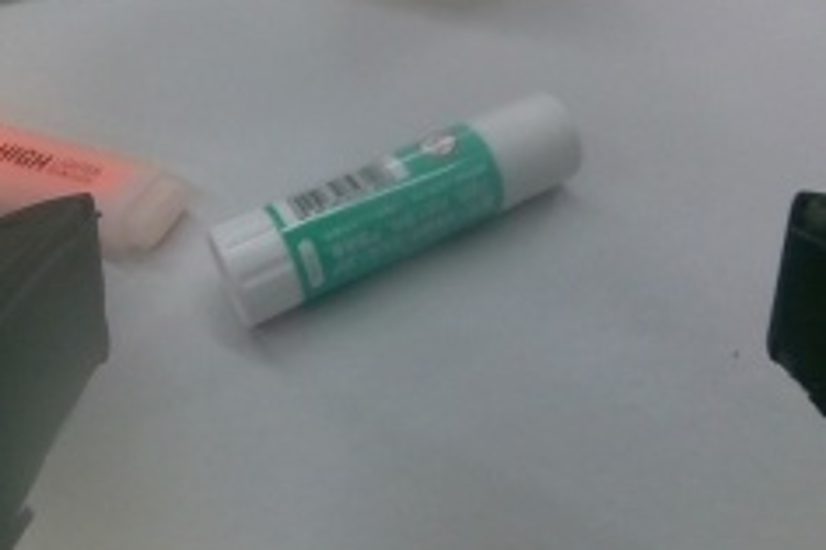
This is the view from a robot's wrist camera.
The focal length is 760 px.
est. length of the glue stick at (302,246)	9 cm.
